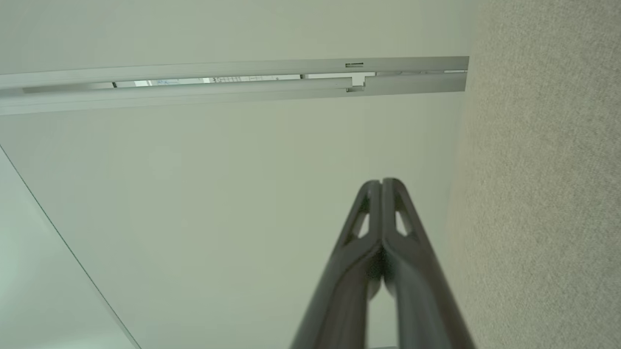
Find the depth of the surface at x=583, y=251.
17.0 cm

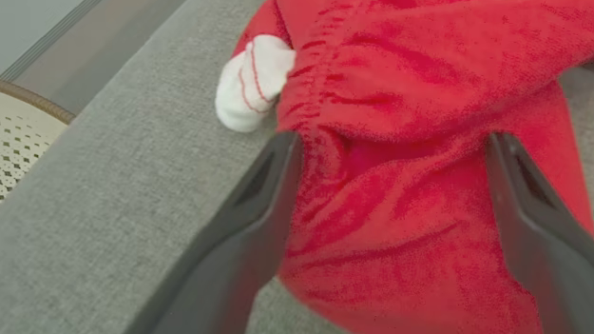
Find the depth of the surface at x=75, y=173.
14.0 cm

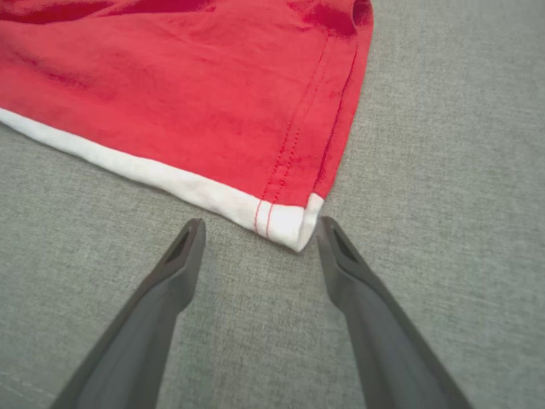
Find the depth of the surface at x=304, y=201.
10.8 cm

